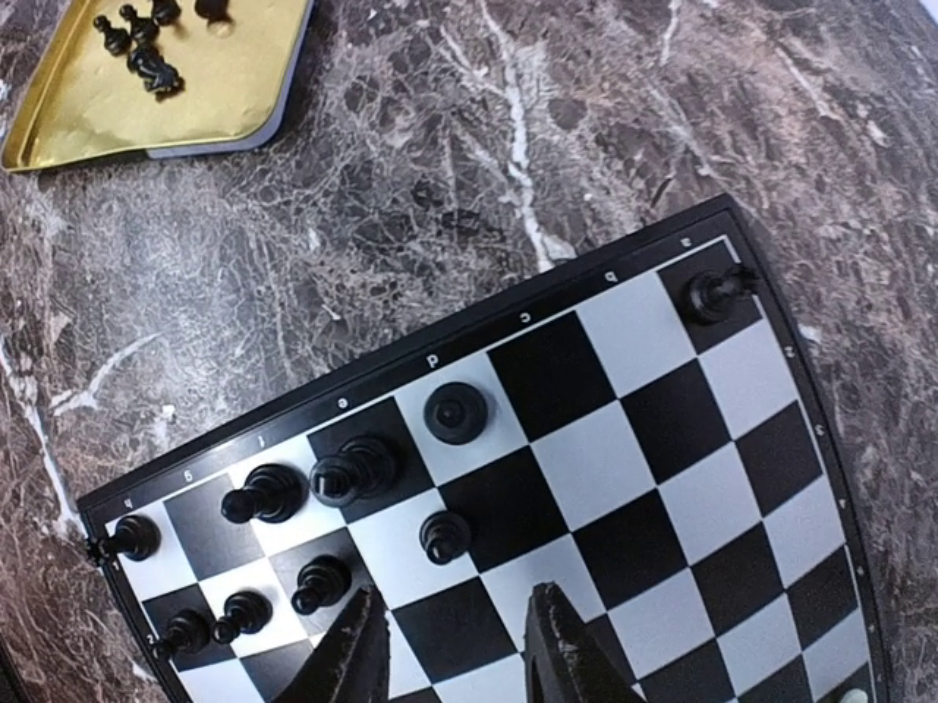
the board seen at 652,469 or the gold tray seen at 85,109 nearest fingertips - the board
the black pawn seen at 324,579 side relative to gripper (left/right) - left
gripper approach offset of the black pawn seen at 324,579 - 3.5 centimetres
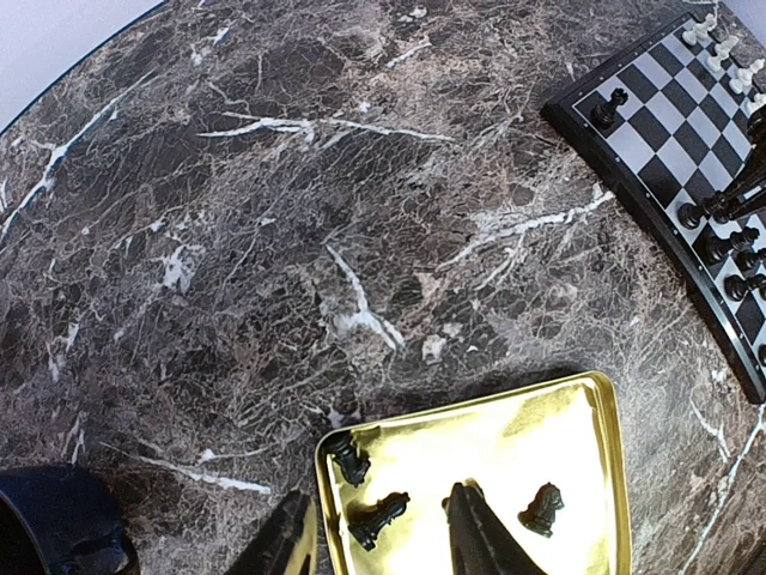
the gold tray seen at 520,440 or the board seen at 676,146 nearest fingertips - the gold tray
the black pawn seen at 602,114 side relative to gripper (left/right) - right
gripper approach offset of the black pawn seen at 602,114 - 20.1 centimetres
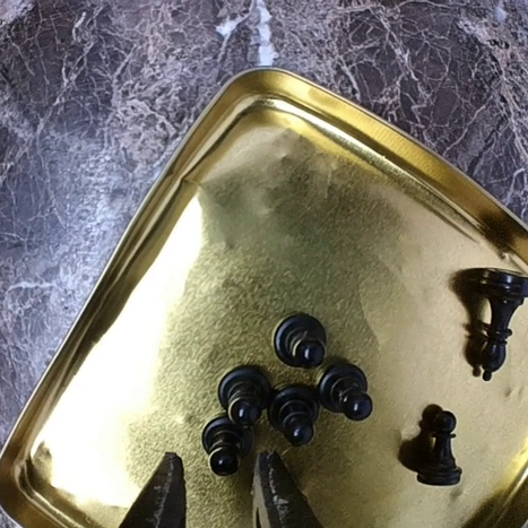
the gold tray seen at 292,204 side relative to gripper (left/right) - right
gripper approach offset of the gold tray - 5.3 centimetres
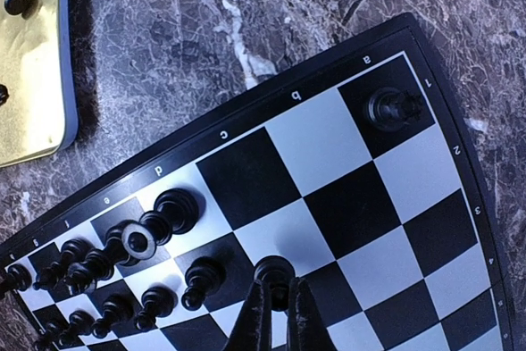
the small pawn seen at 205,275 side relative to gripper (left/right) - left
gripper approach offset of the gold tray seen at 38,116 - 6.6 centimetres
